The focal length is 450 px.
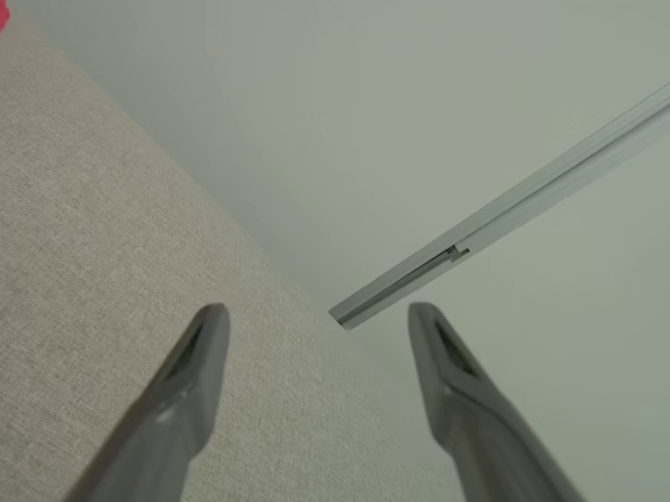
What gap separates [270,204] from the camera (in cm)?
72.3

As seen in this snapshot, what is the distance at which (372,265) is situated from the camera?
2.548 ft

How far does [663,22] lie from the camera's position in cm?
61.0

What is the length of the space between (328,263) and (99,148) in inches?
19.28

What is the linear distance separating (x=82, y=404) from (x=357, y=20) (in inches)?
22.68

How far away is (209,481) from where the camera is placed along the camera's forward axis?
21.2 centimetres

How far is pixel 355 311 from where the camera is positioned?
2.734 feet

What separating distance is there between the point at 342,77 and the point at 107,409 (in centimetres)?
55.4

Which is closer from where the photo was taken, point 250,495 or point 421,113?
point 250,495

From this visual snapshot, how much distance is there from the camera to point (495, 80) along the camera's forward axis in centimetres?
64.5

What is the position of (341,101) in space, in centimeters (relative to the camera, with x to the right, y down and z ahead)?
(0.9, -20.9, 65.5)

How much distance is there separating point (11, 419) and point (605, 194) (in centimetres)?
80.0

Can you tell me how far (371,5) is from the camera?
603 mm

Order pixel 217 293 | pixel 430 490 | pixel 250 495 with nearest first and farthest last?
1. pixel 250 495
2. pixel 217 293
3. pixel 430 490

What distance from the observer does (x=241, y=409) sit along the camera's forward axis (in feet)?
0.857

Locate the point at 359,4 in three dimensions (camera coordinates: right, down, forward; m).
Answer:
(0.032, -0.316, 0.601)

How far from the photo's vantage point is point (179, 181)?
1.297ft

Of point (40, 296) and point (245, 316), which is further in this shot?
point (245, 316)

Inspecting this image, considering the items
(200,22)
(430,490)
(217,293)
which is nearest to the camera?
(217,293)

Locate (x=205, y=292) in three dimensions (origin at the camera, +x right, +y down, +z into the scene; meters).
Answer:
(-0.088, 0.029, 0.307)

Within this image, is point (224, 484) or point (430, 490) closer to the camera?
point (224, 484)

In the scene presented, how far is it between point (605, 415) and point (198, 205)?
959mm

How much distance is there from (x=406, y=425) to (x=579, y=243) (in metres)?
0.491
